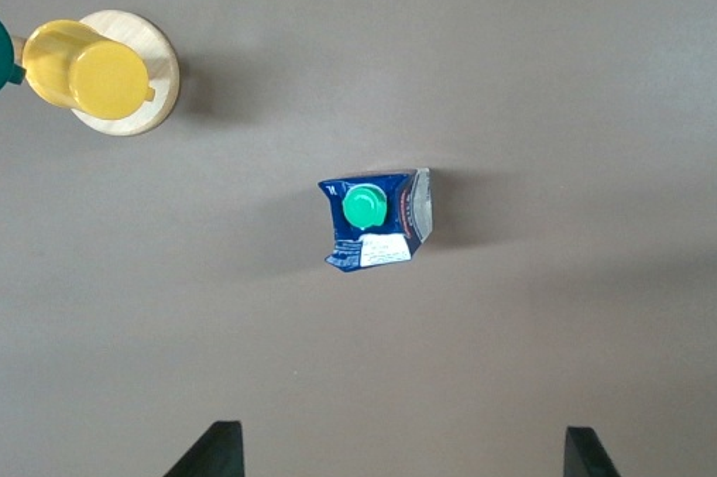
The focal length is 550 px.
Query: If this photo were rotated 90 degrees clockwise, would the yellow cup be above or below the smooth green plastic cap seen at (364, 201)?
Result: above
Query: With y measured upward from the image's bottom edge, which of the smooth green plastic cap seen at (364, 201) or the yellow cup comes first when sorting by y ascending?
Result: the smooth green plastic cap
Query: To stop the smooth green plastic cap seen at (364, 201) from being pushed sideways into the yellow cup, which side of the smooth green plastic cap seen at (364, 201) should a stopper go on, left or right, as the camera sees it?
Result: left
